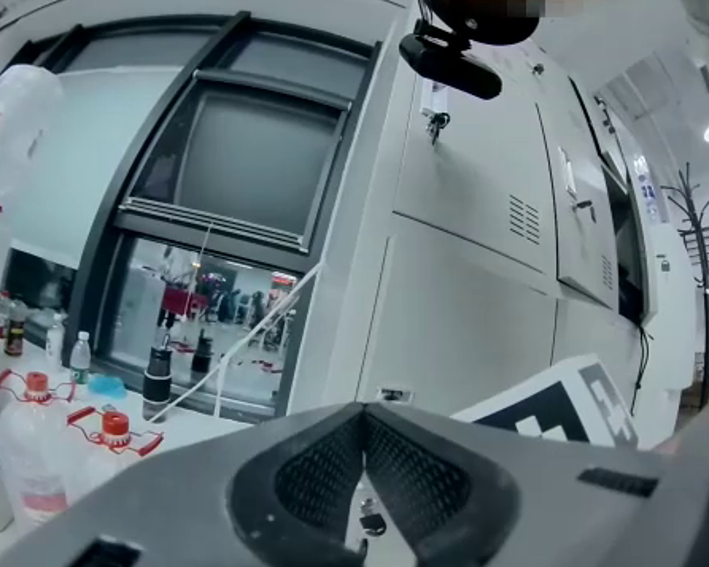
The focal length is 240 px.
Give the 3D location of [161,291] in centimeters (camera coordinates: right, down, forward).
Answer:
(-84.1, 3.1, 88.3)

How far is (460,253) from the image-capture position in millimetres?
264

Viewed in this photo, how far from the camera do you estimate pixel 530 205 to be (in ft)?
1.027

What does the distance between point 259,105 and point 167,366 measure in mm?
1242

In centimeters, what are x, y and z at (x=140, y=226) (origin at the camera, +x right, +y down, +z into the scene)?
(-85.8, -23.4, 76.8)

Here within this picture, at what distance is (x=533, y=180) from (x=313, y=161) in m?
0.975

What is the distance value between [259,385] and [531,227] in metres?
1.033

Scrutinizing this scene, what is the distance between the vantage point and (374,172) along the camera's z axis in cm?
25.1

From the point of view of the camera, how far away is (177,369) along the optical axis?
0.870m

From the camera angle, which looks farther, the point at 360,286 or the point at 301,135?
the point at 301,135

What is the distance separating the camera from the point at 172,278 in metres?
0.897

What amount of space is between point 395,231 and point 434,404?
190mm

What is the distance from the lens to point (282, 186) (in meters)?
1.022

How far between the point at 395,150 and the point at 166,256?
1072 mm

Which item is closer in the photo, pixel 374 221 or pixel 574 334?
pixel 374 221

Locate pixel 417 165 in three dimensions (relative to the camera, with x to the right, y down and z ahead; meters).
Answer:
(0.075, -0.141, 0.266)

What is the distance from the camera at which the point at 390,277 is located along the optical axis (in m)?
0.239

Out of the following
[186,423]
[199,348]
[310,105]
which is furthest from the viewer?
[310,105]

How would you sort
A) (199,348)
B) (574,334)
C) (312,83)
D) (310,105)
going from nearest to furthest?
1. (574,334)
2. (199,348)
3. (310,105)
4. (312,83)

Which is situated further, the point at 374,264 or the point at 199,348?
the point at 199,348

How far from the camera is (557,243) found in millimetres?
320

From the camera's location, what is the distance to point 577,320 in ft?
1.023

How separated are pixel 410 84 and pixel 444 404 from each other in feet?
1.398
